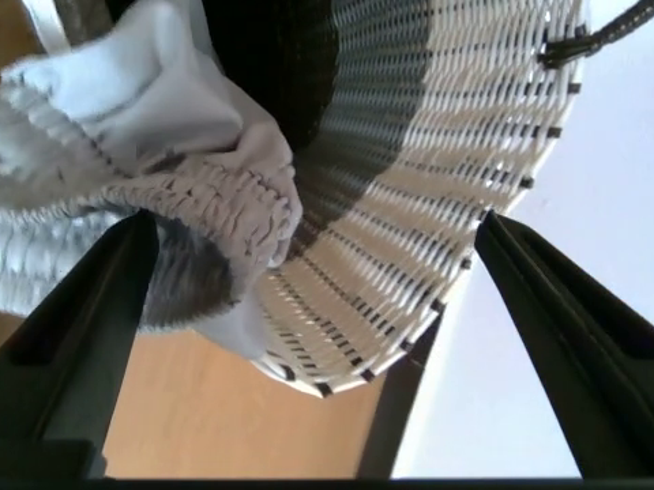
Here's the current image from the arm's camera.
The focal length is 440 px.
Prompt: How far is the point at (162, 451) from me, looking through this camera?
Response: 65.3 cm

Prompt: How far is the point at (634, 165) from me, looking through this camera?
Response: 66.0 cm

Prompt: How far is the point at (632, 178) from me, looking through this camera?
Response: 65.3 cm

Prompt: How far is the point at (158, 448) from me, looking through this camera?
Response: 64.8 cm

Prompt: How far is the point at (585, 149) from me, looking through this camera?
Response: 69.5 cm

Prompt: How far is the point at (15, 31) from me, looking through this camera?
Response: 46.4 cm

